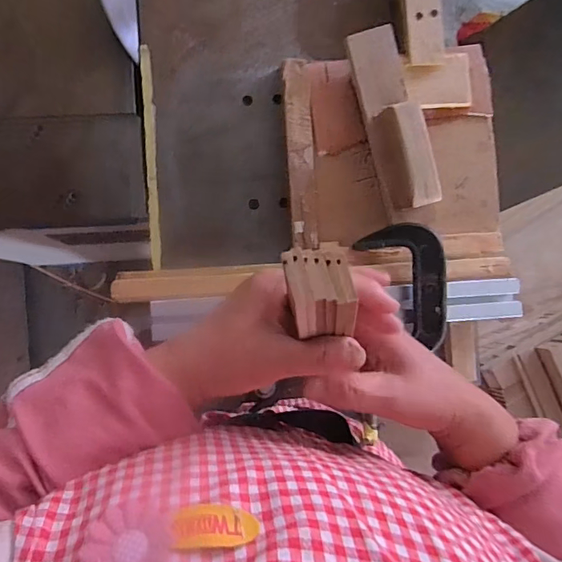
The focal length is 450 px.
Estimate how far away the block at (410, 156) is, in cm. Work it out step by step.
Opposite edges: (390, 105), (416, 209)
Physical span ~ 10.6 cm
Apparent span = sqrt((416 - 390)**2 + (209 - 105)**2) = 107 px
Distance = focal length * physical span / apparent span = 450 * 10.6 / 107 = 44.6 cm
